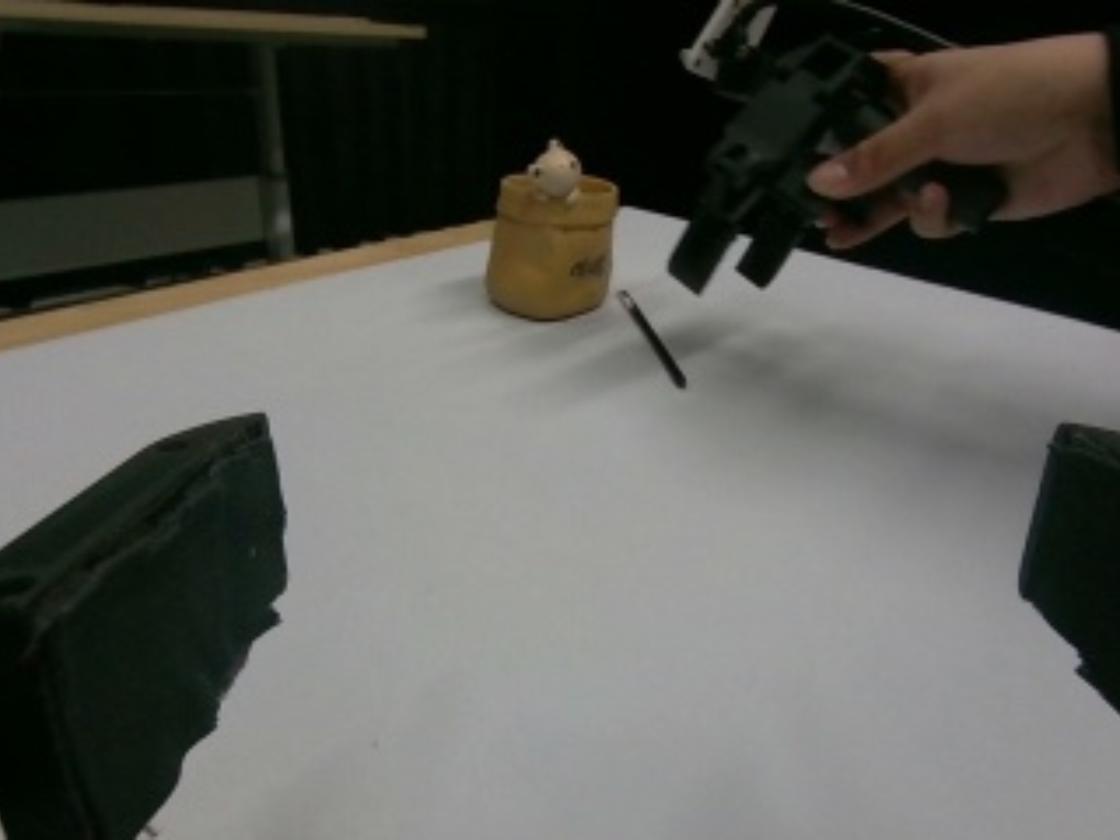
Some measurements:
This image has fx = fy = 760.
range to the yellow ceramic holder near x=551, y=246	461mm.
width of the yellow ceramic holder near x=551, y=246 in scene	74mm.
